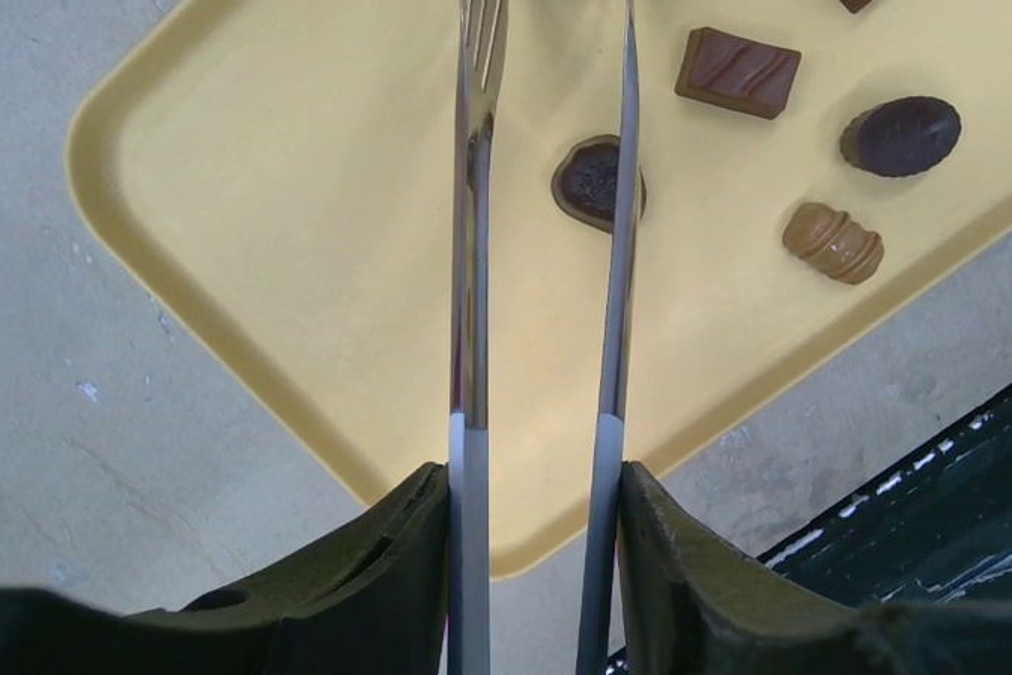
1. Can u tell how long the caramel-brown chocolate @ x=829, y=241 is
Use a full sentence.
A ruler laid along the caramel-brown chocolate @ x=829, y=241 would read about 3.4 centimeters.
